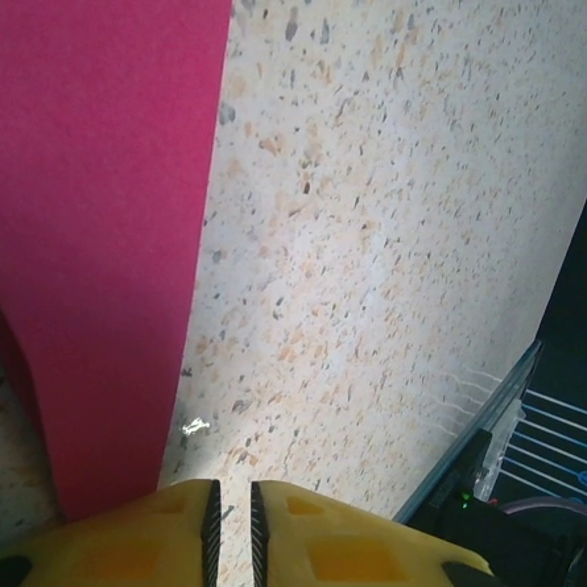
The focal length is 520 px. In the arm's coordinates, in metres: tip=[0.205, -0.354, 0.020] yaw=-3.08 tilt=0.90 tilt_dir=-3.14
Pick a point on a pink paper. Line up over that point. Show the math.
Pink paper: pixel (60, 118)
Where the gripper would land: (193, 477)
Error right in the image ≈ -0.018 m
Error up in the image ≈ 0.067 m
Image right, in the arm's axes = (cos(yaw), sin(yaw)) = (cos(-3.08), sin(-3.08)) = (-0.998, -0.062)
Image up, in the arm's axes = (-sin(yaw), cos(yaw)) = (0.062, -0.998)
Move = error right × image right + error up × image up = -0.018 × (-0.998, -0.062) + 0.067 × (0.062, -0.998) = (0.022, -0.066) m
New position = tip + move = (0.205, -0.354) + (0.022, -0.066) = (0.227, -0.420) m
Length of the move = √(0.022² + (-0.066)²) = 0.070 m
Lined up before moving (within 0.02 m)? 0.070 ≥ 0.02, so no
